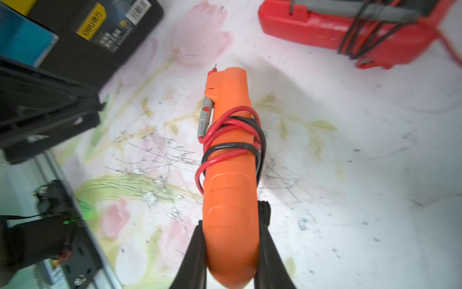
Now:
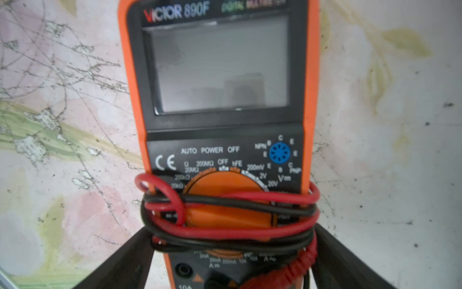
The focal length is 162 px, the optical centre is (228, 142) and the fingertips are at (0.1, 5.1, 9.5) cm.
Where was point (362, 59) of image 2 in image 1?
[305, 135]
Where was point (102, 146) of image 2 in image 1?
[184, 193]
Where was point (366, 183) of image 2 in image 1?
[328, 199]
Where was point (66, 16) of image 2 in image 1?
[173, 135]
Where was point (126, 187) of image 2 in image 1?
[195, 215]
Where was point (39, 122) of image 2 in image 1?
[155, 184]
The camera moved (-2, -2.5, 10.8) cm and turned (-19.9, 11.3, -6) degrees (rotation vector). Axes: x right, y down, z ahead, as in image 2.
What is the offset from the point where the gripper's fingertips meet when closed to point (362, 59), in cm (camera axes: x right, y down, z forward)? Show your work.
Same point in image 1: (305, 135)
Lens distortion: small
With the camera's turn undone = (305, 135) rotated by (19.9, -11.3, 6) degrees = (276, 85)
Parallax in x = 276 - 362 = -86 px
Pixels from centre = 276 - 228 = 48 px
Depth = (focal length * move right - pixels from centre * move ahead) / parallax = (162 * (-2) - 48 * 10.8) / (-86) = (-324 - 518.4) / (-86) = -842.4 / (-86) = 9.8 cm
Right of the camera ~ 8.2 cm
Down from the camera ~ -4.7 cm
From the fingertips = (right, down, depth) - fingertips = (8.2, -4.7, 9.8) - (0.1, 5.1, 9.5) = (8.1, -9.8, 0.3) cm
Between the fingers? no
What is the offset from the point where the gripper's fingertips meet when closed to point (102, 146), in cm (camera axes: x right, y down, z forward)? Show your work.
Same point in image 1: (184, 193)
Lens distortion: small
With the camera's turn undone = (184, 193) rotated by (19.9, -11.3, 6) degrees = (147, 130)
Parallax in x = 147 - 102 = 45 px
Pixels from centre = 147 - 228 = -81 px
Depth = (focal length * move right - pixels from centre * move ahead) / parallax = (162 * (-2) - (-81) * 10.8) / 45 = (-324 - (-874.8)) / 45 = 550.8 / 45 = 12.2 cm
Right of the camera = (x - centre x) * depth / focal length = (102 - 228) * 12.2 / 162 = -9.5 cm
Down from the camera = (y - centre y) * depth / focal length = (146 - 142) * 12.2 / 162 = 0.3 cm
From the fingertips = (right, down, depth) - fingertips = (-9.5, 0.3, 12.2) - (0.1, 5.1, 9.5) = (-9.6, -4.8, 2.7) cm
Between the fingers? no
